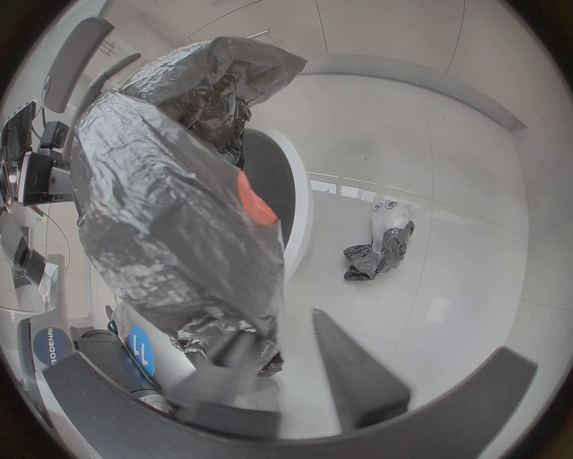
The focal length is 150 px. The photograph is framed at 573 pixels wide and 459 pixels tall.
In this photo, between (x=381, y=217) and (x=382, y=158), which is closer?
(x=381, y=217)

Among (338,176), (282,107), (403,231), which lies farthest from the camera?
(282,107)

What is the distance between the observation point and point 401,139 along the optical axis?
12.76 inches

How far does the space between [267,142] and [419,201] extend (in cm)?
36.8

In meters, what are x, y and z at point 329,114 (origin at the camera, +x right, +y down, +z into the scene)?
(0.132, -0.355, 0.398)

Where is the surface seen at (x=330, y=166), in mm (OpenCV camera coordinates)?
(115, -163, 376)

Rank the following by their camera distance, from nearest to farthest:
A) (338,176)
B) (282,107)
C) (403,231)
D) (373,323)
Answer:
(403,231) < (373,323) < (338,176) < (282,107)

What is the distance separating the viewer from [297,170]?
0.133m

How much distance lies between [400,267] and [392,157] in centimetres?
27.3

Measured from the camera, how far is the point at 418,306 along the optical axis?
0.262 m

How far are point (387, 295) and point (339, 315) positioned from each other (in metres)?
0.119

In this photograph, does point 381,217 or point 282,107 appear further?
point 282,107

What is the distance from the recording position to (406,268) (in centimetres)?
28.8

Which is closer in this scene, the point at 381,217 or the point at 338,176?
the point at 381,217

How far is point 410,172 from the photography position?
12.24 inches

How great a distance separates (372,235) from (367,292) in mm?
126

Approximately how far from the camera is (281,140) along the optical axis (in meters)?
0.142

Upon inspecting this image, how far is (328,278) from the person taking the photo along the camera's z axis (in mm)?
342

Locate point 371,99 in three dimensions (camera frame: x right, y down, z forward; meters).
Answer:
(0.271, -0.418, 0.362)

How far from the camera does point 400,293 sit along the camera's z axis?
282 millimetres

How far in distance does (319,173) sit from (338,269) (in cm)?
24.5

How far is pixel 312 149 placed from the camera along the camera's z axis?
0.399m

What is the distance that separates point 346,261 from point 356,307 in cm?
10.9
